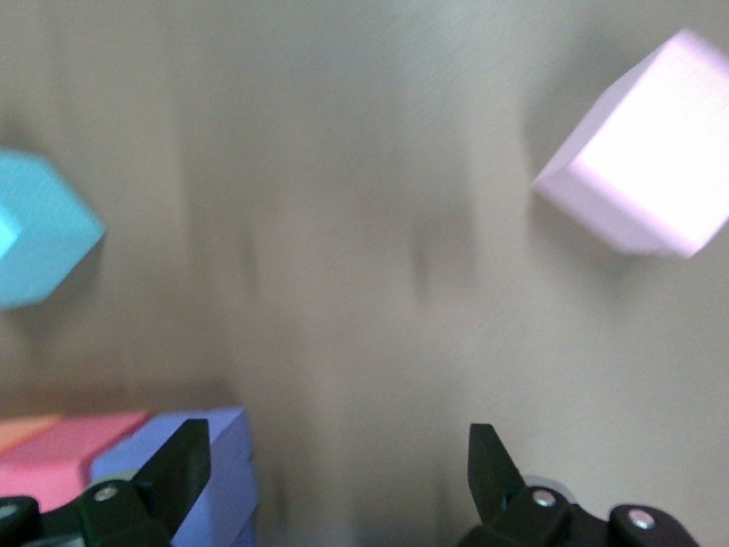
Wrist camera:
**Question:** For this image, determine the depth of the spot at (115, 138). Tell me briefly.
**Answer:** Roughly 26.0 cm from the viewpoint.

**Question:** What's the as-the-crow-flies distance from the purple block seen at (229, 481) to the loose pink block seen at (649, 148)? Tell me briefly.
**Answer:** Just about 25.4 cm.

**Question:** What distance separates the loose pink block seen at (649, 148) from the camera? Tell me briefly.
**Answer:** Roughly 16.9 cm from the viewpoint.

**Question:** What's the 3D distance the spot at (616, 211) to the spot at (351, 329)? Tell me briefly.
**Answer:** Somewhere around 14.6 cm.

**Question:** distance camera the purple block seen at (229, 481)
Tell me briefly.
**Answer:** Depth: 23.8 cm.

